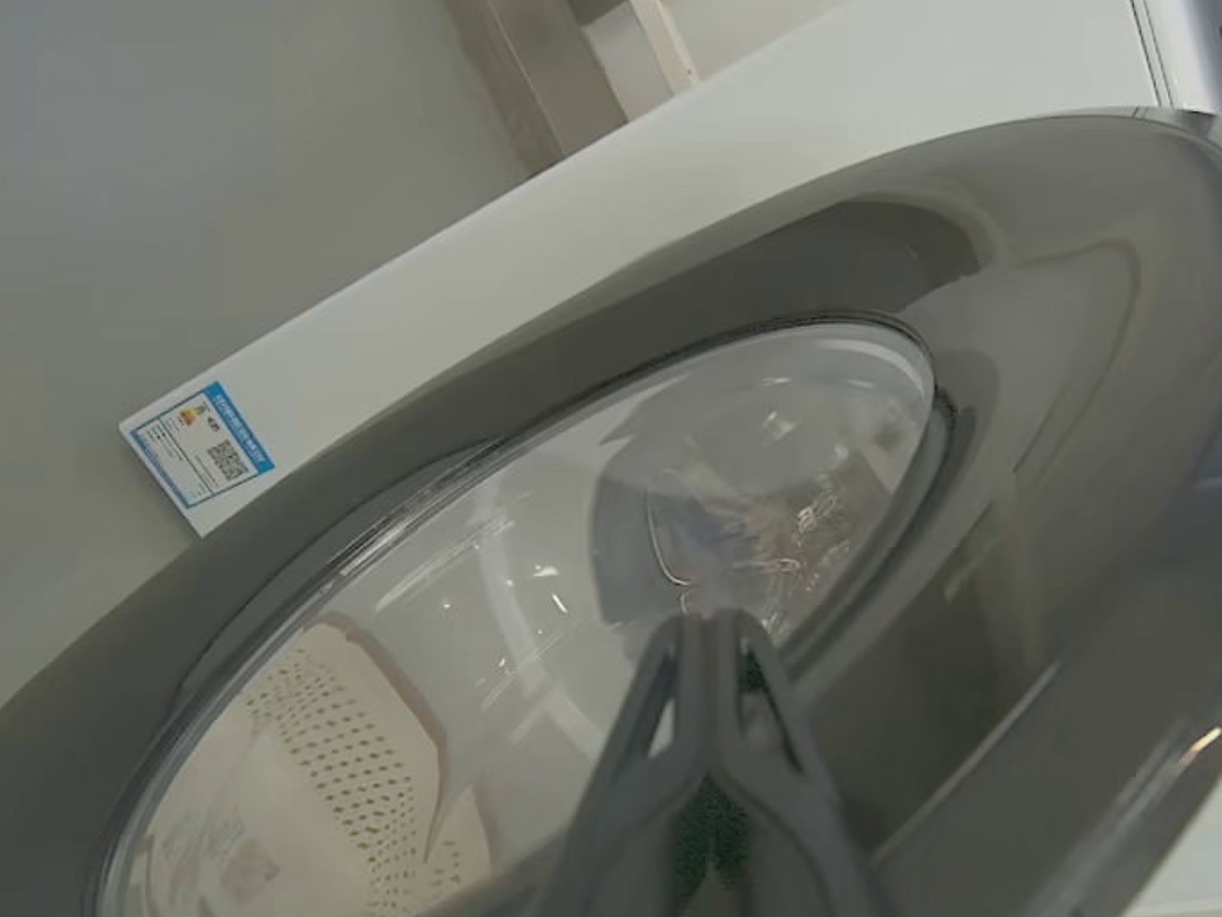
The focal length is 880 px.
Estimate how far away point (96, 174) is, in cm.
64.9
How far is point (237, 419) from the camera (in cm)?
57.8
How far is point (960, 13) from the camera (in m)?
0.347
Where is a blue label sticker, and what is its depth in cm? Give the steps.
Position in the image: (203, 453)
Edge pixels: (176, 406), (225, 489)
Size in pixels = √((225 − 176)² + (489 − 406)²) = 96 px
Physical size ≈ 6.5 cm
Distance = focal length × physical size ÷ size in pixels = 880 × 6.5 ÷ 96 = 59.6 cm
